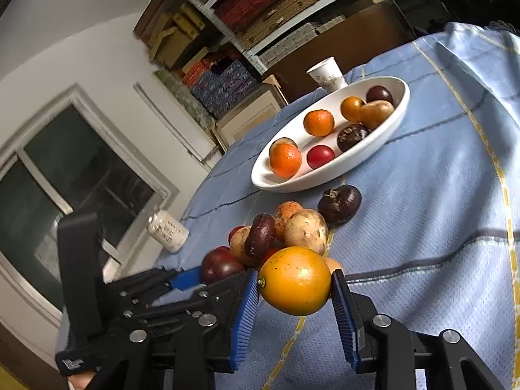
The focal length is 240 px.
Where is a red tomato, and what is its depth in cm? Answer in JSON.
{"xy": [318, 155], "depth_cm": 26.1}
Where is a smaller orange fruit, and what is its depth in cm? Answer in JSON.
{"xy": [318, 123], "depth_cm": 32.6}
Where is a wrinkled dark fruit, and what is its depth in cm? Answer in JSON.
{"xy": [338, 204], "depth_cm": 20.2}
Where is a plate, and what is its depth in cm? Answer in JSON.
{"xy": [301, 179], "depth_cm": 23.7}
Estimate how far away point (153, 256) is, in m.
1.203
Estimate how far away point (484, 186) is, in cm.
13.0
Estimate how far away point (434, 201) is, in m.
0.160
